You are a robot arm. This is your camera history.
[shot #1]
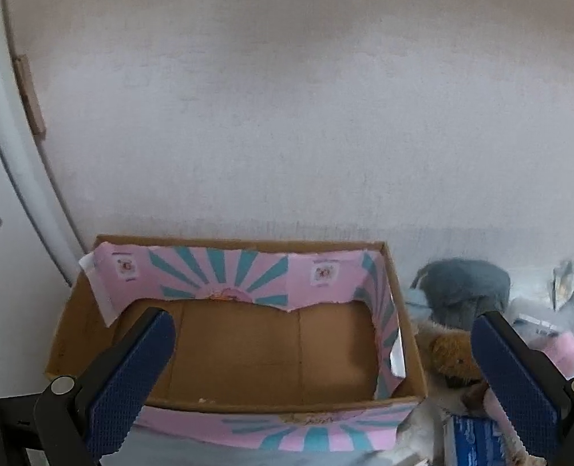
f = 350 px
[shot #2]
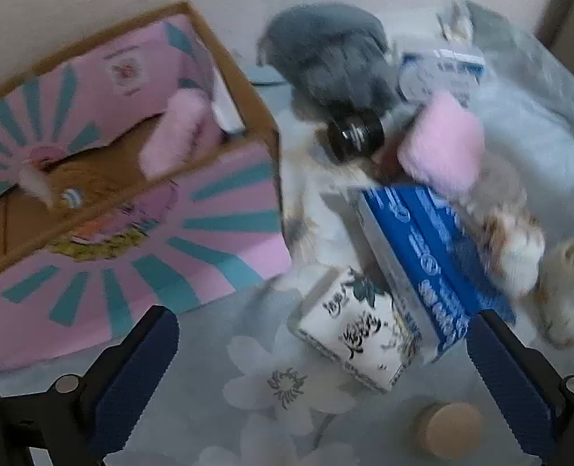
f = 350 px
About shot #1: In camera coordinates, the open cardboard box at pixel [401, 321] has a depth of 28.8cm.
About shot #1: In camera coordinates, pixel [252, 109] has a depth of 27.1cm.
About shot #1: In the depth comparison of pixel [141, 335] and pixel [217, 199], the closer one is pixel [141, 335].
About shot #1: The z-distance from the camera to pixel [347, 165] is 30.1cm.
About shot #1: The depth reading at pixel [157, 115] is 27.5cm.
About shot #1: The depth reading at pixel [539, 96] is 23.5cm.
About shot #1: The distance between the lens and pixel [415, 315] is 37.3cm.
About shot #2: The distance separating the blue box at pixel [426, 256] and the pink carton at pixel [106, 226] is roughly 16.9cm.
